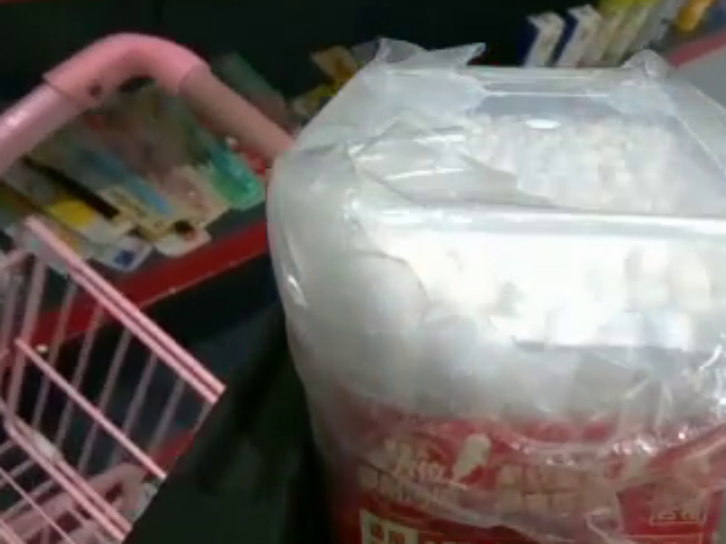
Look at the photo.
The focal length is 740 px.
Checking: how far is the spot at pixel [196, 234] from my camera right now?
90.8 centimeters or so.
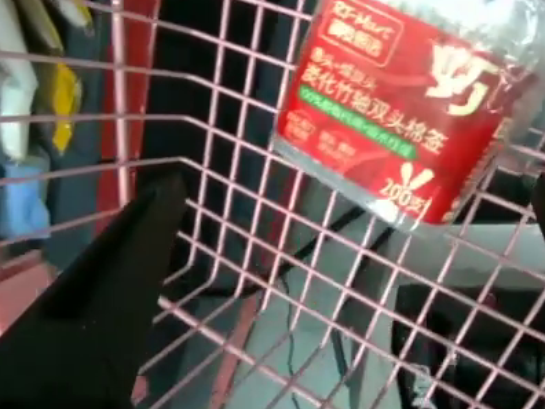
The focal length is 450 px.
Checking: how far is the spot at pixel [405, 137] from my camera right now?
19.1 centimeters or so.
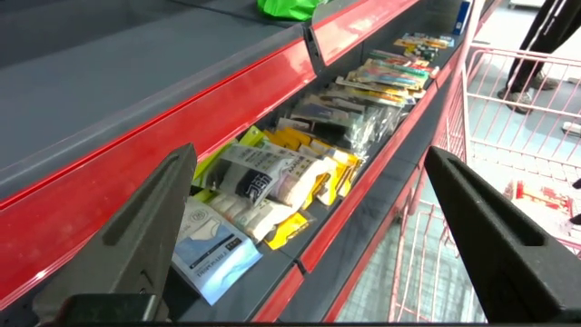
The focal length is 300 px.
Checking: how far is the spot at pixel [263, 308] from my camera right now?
49.9 centimeters or so.
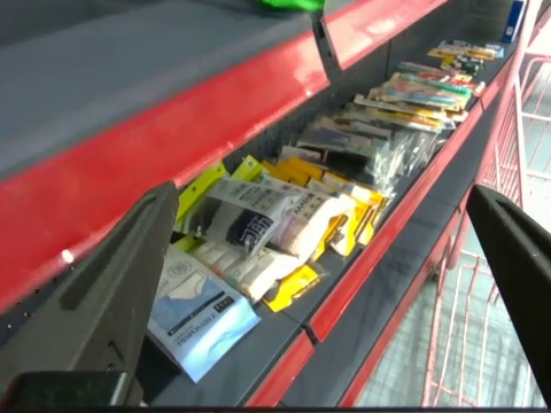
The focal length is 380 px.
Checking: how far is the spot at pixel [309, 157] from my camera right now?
77.2 centimeters or so.
